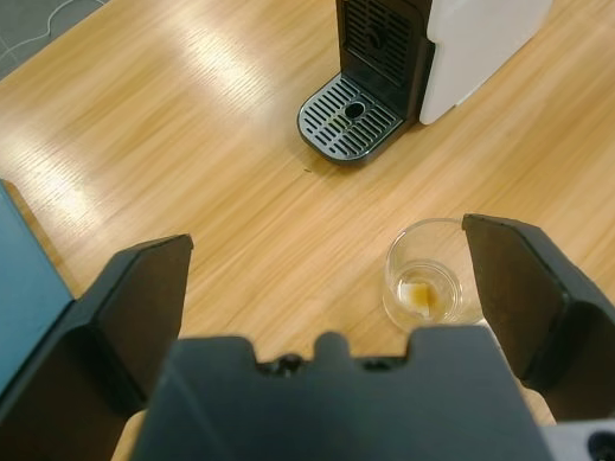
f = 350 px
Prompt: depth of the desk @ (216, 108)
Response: 395 mm

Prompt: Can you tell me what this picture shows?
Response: A dark two-fingered gripper is over a wooden table, with a clear glass by its right finger and a black and white machine with a slotted drip tray further back.

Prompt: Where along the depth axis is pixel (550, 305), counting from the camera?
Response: 73 mm

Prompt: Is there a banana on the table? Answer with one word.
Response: No

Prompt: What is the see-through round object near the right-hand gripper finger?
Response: It is a clear drinking glass.

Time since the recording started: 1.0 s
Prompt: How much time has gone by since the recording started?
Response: 1.0 seconds have gone by since the recording started.

